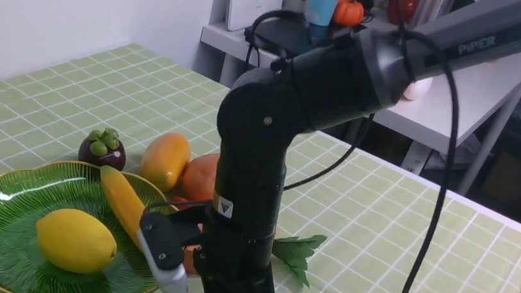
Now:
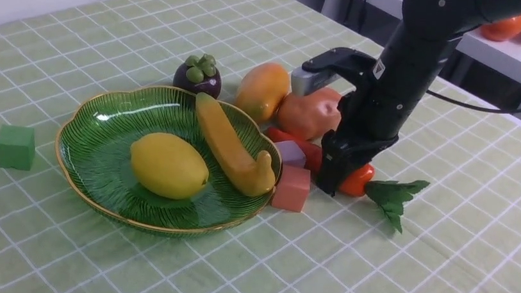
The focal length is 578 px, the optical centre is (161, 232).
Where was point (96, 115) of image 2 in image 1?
[0, 195]
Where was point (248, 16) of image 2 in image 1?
[149, 88]
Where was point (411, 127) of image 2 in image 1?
[307, 185]
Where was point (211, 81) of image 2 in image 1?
[115, 153]
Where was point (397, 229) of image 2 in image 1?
[304, 284]
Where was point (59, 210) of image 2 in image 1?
out of view
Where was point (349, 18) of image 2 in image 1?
hidden
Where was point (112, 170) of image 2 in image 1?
[19, 249]
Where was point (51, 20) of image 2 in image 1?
out of view
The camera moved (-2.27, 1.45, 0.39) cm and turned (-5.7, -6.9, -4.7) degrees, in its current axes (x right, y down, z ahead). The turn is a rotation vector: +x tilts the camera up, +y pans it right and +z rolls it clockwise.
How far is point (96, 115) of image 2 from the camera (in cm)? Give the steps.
Match in image 1: (0, 195)
Lens distortion: small
With the camera's turn undone = (0, 195) rotated by (5.7, 6.9, 4.7) degrees = (77, 128)
Shift in x = 77 - 96 = -19 px
Pixels from centre = 77 - 161 = -84 px
Depth = (focal length * move right - pixels from centre * move ahead) / shift = (578 * (-2.27) - (-84) * 0.39) / (-19) = (-1312.06 - (-32.76)) / (-19) = -1279.3 / (-19) = 67.3 cm
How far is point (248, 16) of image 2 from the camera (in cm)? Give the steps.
Match in image 1: (149, 88)
Lens distortion: small
With the camera's turn undone = (149, 88) rotated by (5.7, 6.9, 4.7) degrees = (234, 26)
Shift in x = 234 - 248 = -14 px
Pixels from centre = 234 - 161 = 73 px
Depth = (focal length * move right - pixels from centre * move ahead) / shift = (578 * (-2.27) - 73 * 0.39) / (-14) = (-1312.06 - 28.47) / (-14) = -1340.53 / (-14) = 95.8 cm
